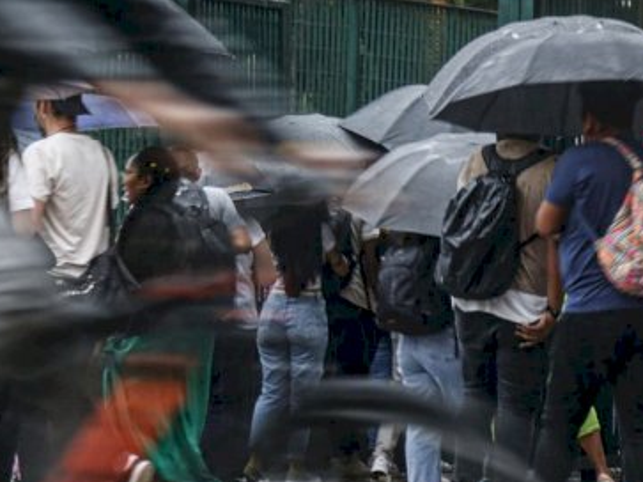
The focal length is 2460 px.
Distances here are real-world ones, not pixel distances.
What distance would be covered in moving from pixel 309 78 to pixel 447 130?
175cm

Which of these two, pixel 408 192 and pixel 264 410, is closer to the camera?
pixel 264 410

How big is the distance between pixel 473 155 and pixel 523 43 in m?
0.53

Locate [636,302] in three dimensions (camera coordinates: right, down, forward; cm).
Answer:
(116, 22, 910)

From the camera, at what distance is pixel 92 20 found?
3.04 metres

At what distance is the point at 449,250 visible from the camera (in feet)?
32.9

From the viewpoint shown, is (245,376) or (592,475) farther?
(592,475)

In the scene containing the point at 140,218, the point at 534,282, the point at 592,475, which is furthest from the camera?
the point at 592,475

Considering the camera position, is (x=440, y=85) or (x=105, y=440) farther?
(x=440, y=85)

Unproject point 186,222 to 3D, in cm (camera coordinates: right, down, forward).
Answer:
(-21, -3, 386)

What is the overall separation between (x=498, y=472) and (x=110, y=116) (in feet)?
2.51

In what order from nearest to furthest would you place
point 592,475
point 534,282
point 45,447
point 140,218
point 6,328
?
point 6,328 → point 45,447 → point 140,218 → point 534,282 → point 592,475

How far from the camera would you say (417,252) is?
1140 centimetres

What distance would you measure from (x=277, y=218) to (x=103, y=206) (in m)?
5.69

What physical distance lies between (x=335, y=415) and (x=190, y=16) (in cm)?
63

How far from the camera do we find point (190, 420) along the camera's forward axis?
3.66 meters

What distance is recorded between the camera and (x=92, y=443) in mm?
3194

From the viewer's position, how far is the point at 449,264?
33.0ft

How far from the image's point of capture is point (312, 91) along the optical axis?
15597 mm

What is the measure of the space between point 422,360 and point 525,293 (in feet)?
3.87

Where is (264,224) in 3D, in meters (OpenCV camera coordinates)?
(-0.08, -0.02, 3.56)

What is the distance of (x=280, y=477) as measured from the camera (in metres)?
3.61

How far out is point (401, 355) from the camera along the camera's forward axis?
11189mm
